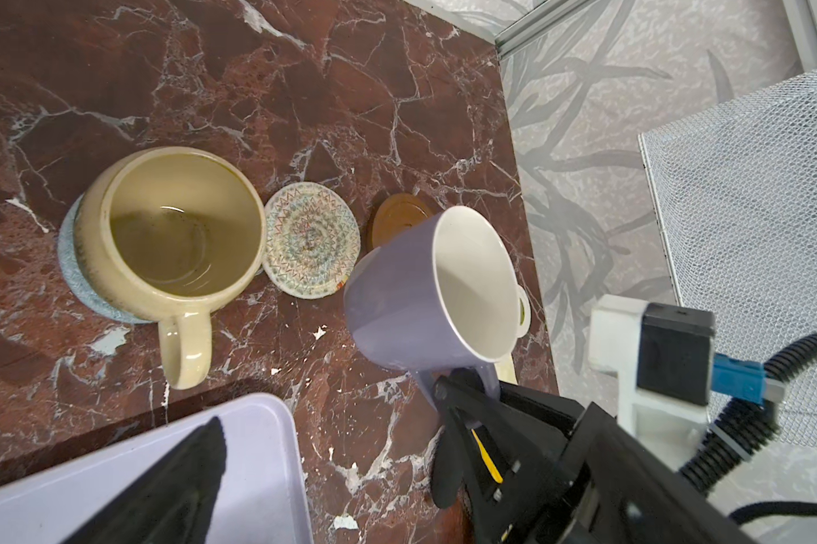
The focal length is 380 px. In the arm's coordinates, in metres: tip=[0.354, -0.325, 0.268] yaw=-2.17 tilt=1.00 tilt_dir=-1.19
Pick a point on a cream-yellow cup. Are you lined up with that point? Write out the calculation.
Cream-yellow cup: pixel (169, 228)
Spot straight below the gripper: (172, 391)
Gap right in the picture ≈ -0.022 m
Gap up in the picture ≈ 0.108 m
Picture right, in the arm's axes = (cos(yaw), sin(yaw)) = (cos(-2.17), sin(-2.17)) = (-0.564, -0.826)
Picture up, in the arm's axes = (-sin(yaw), cos(yaw)) = (0.826, -0.564)
Move = gap right * picture right + gap up * picture up = -0.022 * (-0.564, -0.826) + 0.108 * (0.826, -0.564) = (0.102, -0.043) m
Goal = tip + move = (0.354, -0.325) + (0.102, -0.043) = (0.456, -0.368) m
Distance to move = sqrt(0.102^2 + (-0.043)^2) = 0.111 m
Lined up (within 0.02 m)? 0.111 >= 0.02, so no
